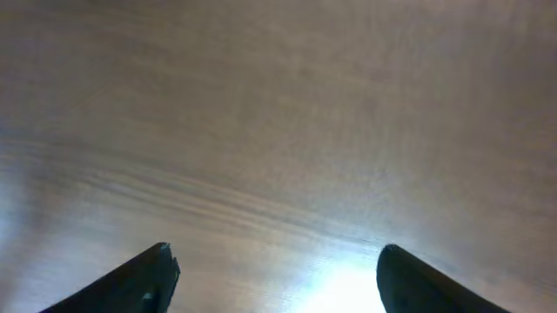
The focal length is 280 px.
[request] how far is it the surface at (543, 159) to the surface at (282, 16)
In inches, please.
[reply] ~13.2 in.
[request] Taking depth into account, what's the distance between the surface at (57, 250) and the surface at (516, 300), in inches?
[reply] ~20.5 in.
[request] Can you estimate how far the surface at (184, 137) is from the surface at (455, 109), in inches?
[reply] ~11.8 in.
[request] Is it more than 20 in from the camera to the surface at (543, 159)?
[reply] No.
[request] Camera distance of the surface at (118, 253), in inches?
[reply] ~12.0 in.
